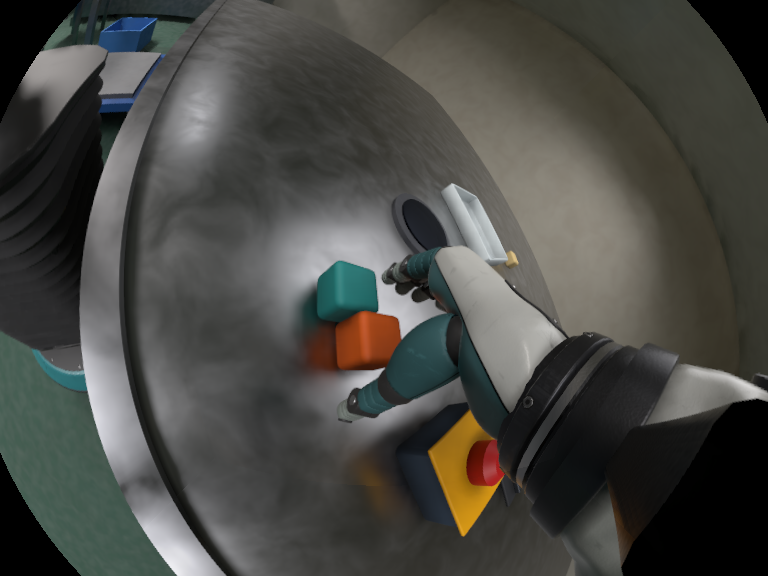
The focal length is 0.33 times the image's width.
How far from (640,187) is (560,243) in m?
1.49

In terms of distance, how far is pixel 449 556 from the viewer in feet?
0.53

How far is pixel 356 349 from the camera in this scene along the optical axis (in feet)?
0.57

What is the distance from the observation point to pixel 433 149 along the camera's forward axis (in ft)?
2.06

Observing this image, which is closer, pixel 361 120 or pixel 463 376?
pixel 463 376

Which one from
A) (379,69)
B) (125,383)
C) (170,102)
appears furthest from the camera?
(379,69)

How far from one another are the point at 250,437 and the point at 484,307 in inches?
6.15

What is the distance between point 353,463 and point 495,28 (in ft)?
19.08

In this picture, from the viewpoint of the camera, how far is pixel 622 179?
198.7 centimetres

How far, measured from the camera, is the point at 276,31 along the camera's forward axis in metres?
0.38

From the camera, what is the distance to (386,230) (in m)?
0.31

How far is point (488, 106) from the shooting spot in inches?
121.49

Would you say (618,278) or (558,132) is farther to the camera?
(558,132)

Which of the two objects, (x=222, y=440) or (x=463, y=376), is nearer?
(x=463, y=376)

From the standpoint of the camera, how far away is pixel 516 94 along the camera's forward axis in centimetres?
272.1

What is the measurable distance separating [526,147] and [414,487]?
4.03 metres

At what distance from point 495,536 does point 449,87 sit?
5.26m

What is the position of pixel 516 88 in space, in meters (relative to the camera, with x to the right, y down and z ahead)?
(2.084, -3.138, 2.689)

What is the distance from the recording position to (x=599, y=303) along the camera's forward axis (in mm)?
2447

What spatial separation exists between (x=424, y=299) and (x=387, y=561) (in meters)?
0.26

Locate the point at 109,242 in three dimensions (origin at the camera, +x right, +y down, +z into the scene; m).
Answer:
(-0.173, -0.029, 0.088)

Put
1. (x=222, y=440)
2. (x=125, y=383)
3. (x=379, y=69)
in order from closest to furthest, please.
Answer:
(x=125, y=383), (x=222, y=440), (x=379, y=69)

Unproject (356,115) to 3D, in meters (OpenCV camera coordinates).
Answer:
(-0.053, -0.332, 0.404)
